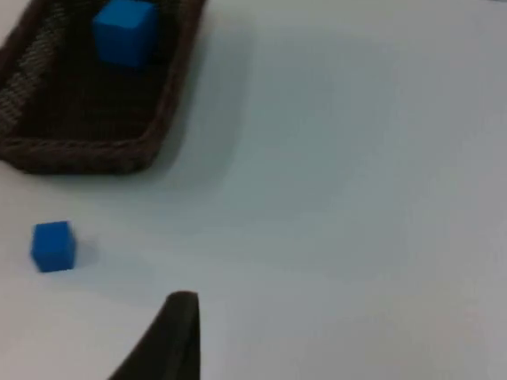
### If the photo is rotated 90 degrees clockwise, which ends up farther right: the blue cube seen at (125, 27) or the small blue block seen at (54, 244)?
The blue cube.

### Set down on a tray, which would leave less free space on it, the blue cube seen at (125, 27) or the small blue block seen at (54, 244)?
The blue cube.

### If air were blown at the small blue block seen at (54, 244) from the outside inward toward the photo's middle, which way would the small blue block seen at (54, 244) be pushed, left or right?
Right.

